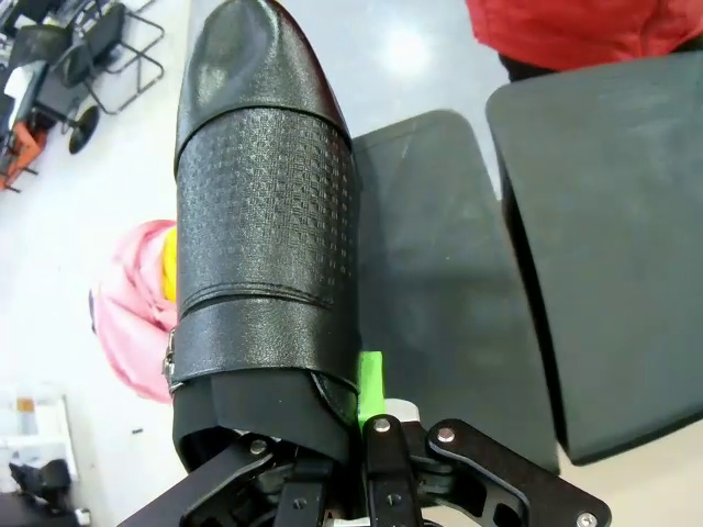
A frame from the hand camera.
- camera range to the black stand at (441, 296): 23.7 cm.
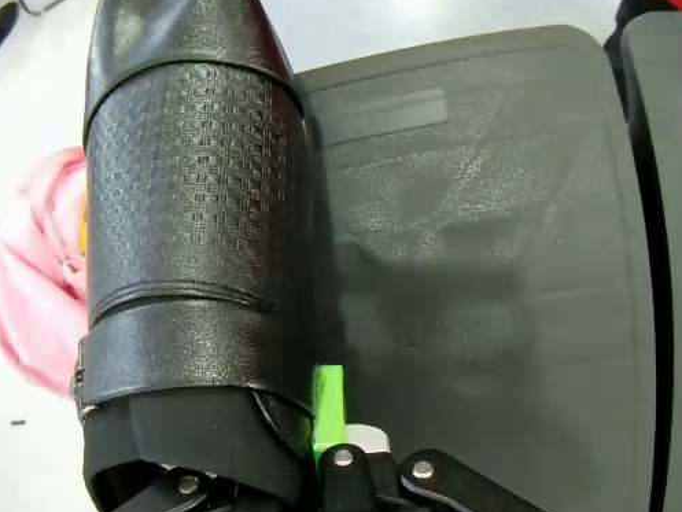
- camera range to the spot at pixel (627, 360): 18.3 cm.
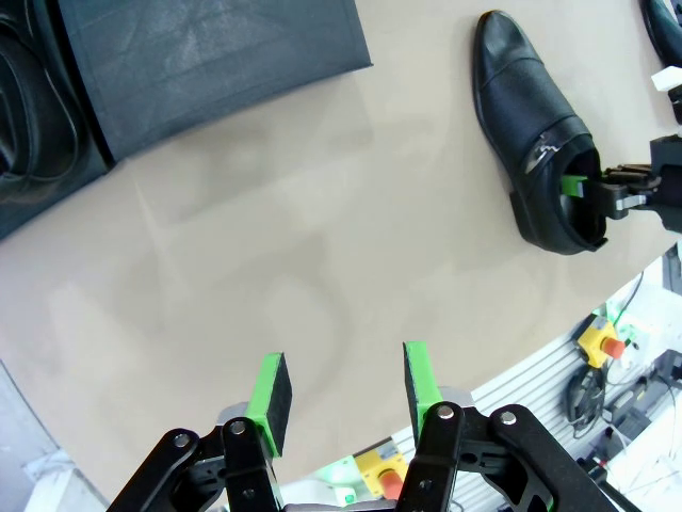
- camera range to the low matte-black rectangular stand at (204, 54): 23.8 cm.
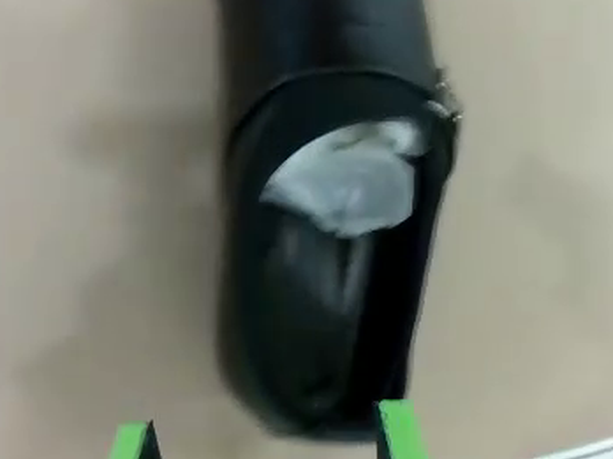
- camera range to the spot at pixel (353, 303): 21.8 cm.
